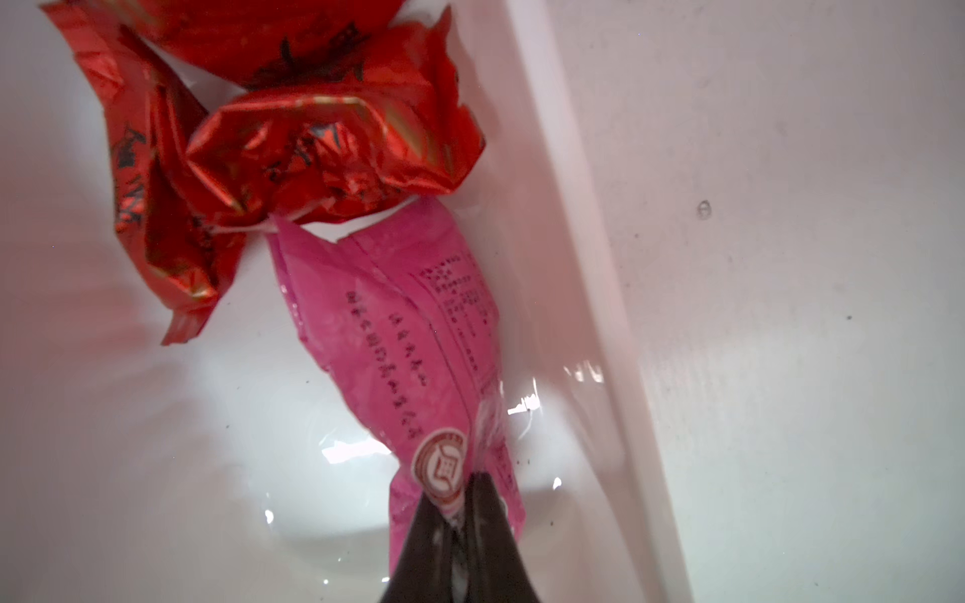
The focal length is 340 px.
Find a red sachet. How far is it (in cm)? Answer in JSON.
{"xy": [316, 149], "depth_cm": 9.3}
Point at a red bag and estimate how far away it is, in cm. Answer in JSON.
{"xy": [253, 42], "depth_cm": 9.2}
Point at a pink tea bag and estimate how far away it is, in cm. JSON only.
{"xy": [410, 355], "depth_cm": 8.1}
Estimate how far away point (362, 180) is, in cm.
9.7
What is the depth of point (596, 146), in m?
0.116
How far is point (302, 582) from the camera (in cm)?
15.9
